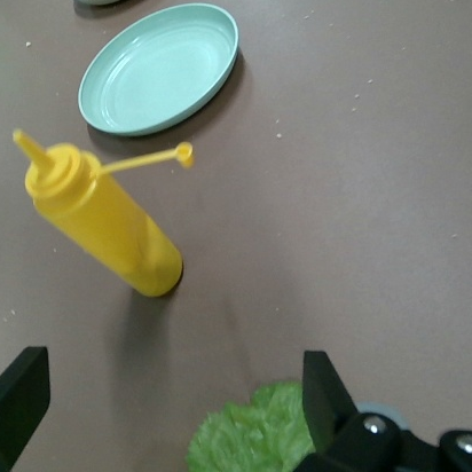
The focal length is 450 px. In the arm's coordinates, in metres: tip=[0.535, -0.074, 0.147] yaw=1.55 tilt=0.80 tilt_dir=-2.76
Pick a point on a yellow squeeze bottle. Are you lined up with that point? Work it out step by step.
Yellow squeeze bottle: at (75, 191)
Spot straight below the gripper: (278, 415)
Offset right in the picture ≈ -0.068 m
Offset up in the picture ≈ 0.099 m
Picture right, in the arm's axes = (cos(yaw), sin(yaw)) = (cos(1.55), sin(1.55)) = (0.021, 1.000)
Picture up, in the arm's axes = (-sin(yaw), cos(yaw)) = (-1.000, 0.021)
Move = offset right * picture right + offset up * picture up = -0.068 * (0.021, 1.000) + 0.099 * (-1.000, 0.021) = (-0.100, -0.066) m
Target = tip + move = (0.535, -0.074) + (-0.100, -0.066) = (0.435, -0.140) m
Distance to move = sqrt((-0.100)^2 + (-0.066)^2) = 0.120 m
Lined up (within 0.02 m)? 0.120 >= 0.02, so no
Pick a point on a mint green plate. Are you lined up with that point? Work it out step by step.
Mint green plate: at (156, 73)
Spot straight below the gripper: (278, 415)
Offset right in the picture ≈ -0.107 m
Offset up in the picture ≈ 0.369 m
Picture right, in the arm's axes = (cos(yaw), sin(yaw)) = (cos(1.55), sin(1.55)) = (0.021, 1.000)
Picture up, in the arm's axes = (-sin(yaw), cos(yaw)) = (-1.000, 0.021)
Move = offset right * picture right + offset up * picture up = -0.107 * (0.021, 1.000) + 0.369 * (-1.000, 0.021) = (-0.371, -0.099) m
Target = tip + move = (0.535, -0.074) + (-0.371, -0.099) = (0.164, -0.173) m
Distance to move = sqrt((-0.371)^2 + (-0.099)^2) = 0.384 m
Lined up (within 0.02 m)? 0.384 >= 0.02, so no
